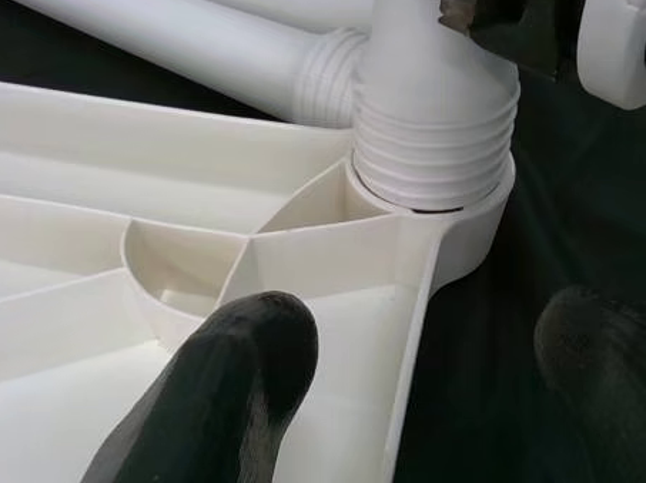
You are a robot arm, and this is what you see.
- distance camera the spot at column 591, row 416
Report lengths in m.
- The depth is 0.077 metres.
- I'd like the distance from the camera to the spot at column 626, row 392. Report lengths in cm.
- I'd estimate 6.9 centimetres.
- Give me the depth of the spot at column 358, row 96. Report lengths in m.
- Close to 0.203 metres.
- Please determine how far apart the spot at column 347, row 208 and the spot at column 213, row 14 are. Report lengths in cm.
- roughly 15.4 centimetres
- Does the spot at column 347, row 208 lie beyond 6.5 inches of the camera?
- Yes
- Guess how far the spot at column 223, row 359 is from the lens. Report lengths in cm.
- 7.4 centimetres or so.
